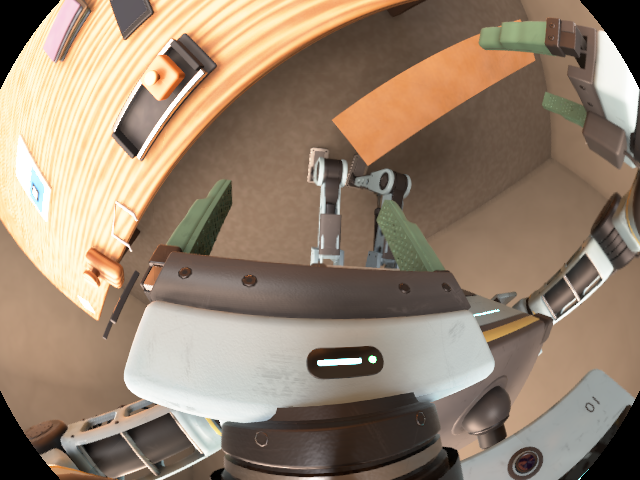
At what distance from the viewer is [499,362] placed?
0.479 ft

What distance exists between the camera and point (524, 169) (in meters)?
1.095

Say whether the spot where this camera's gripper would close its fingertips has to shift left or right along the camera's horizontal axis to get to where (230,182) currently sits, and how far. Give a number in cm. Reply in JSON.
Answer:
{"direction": "left", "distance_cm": 5.2}

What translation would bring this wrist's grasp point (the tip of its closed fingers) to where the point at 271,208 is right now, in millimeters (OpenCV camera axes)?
(-278, -157, 1075)

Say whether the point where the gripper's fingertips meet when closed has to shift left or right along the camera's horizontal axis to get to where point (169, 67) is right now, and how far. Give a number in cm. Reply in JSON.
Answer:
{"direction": "left", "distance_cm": 18.7}

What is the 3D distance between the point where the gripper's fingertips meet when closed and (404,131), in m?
0.257

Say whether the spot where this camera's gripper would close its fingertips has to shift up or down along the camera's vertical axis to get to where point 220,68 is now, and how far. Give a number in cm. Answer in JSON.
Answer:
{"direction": "up", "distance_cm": 22.1}

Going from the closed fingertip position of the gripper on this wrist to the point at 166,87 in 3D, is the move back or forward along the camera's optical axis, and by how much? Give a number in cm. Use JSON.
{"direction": "forward", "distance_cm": 2.7}

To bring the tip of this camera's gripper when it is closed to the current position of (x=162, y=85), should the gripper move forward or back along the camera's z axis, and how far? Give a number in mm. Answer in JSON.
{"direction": "forward", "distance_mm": 23}

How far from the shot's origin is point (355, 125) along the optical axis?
29.3 cm

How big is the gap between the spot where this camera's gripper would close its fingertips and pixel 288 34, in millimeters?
263

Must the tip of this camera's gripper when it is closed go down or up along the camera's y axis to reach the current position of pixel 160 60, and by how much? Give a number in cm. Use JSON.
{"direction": "up", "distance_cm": 20.5}

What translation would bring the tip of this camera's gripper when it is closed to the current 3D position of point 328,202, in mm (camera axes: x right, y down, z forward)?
(35, -90, 519)

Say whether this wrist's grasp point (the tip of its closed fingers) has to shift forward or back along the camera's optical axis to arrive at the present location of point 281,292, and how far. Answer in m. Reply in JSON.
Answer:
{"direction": "back", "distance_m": 0.092}

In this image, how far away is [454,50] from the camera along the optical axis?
0.197 meters

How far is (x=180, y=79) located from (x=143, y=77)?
6.0 cm

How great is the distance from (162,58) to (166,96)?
5.9cm

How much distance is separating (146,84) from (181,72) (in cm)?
5.0

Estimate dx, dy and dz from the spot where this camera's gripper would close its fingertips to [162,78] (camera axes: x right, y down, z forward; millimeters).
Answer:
(-199, -183, 17)

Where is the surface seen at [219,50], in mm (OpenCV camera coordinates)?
(-145, -273, 195)
